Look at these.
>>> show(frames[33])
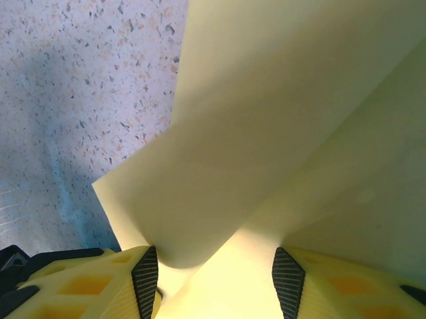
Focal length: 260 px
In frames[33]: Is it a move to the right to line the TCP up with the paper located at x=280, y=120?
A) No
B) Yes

B

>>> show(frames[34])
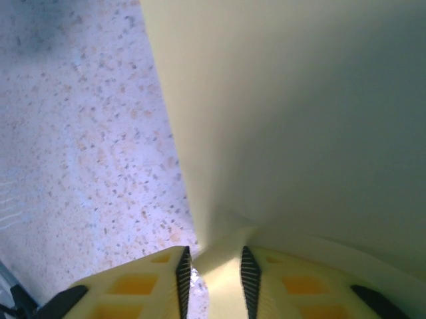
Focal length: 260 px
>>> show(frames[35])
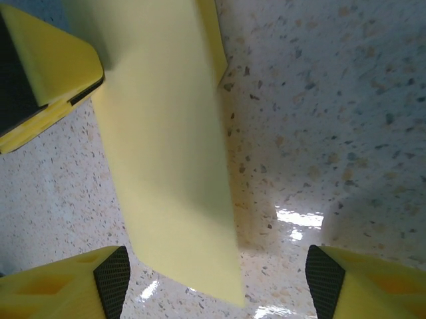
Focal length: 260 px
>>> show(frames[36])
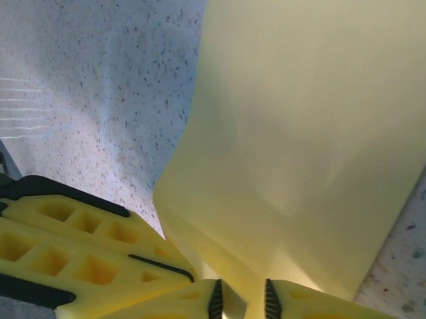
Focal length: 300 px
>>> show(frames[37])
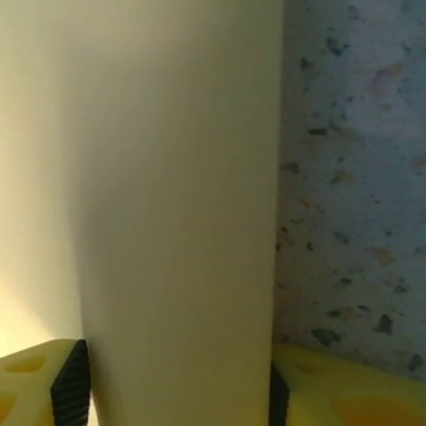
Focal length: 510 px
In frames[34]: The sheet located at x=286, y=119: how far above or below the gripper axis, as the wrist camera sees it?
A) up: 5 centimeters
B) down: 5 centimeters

A

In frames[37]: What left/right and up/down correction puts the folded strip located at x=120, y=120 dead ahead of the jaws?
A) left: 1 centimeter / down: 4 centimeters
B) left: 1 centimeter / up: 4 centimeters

B

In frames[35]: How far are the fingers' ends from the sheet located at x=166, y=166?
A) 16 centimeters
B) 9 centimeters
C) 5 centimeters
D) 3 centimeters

C

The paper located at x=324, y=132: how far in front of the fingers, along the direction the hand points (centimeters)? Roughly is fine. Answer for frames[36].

2 centimeters

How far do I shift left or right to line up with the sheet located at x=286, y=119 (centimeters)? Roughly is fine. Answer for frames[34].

right: 2 centimeters

